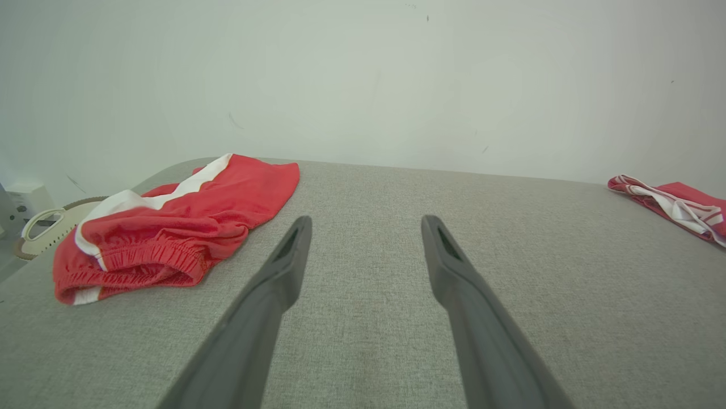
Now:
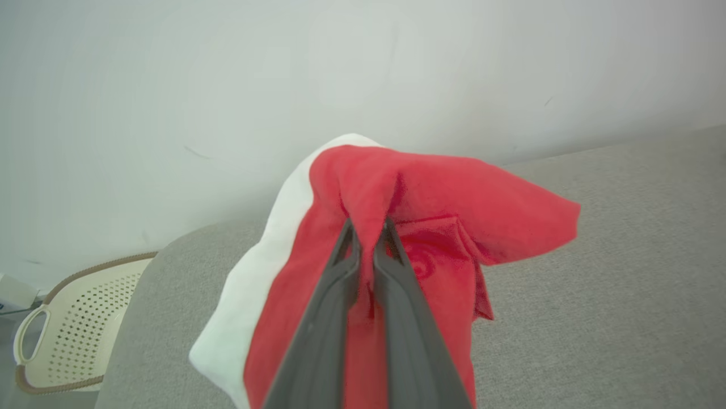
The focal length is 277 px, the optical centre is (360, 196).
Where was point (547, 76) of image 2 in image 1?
[487, 121]
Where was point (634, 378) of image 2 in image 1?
[478, 231]
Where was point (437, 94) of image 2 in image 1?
[408, 116]
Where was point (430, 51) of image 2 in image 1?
[404, 86]
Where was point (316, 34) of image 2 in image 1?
[337, 61]
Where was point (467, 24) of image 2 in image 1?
[428, 74]
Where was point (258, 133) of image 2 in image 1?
[288, 116]
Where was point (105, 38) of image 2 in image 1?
[224, 38]
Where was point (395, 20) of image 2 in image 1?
[384, 63]
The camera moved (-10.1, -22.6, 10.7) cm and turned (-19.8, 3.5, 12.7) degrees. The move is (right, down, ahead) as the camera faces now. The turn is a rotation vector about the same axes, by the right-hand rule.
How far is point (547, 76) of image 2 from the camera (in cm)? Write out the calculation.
Match in image 1: (487, 121)
Lens distortion: small
Corrected for the turn = (487, 121) rotated by (19.8, -3.5, -12.7) degrees = (455, -24)
Parallax in y = -24 - 76 = -100 px
Pixels from centre = -24 - 196 = -220 px
Depth = (focal length * move down - pixels from centre * move ahead) / parallax = (277 * (-22.6) - (-220) * 10.7) / (-100) = (-6260.2 - (-2354)) / (-100) = -3906.2 / (-100) = 39.1 cm
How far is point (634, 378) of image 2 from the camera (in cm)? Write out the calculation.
Match in image 1: (478, 231)
Lens distortion: too large to triangulate
Depth by eye ≈ 18.9 cm
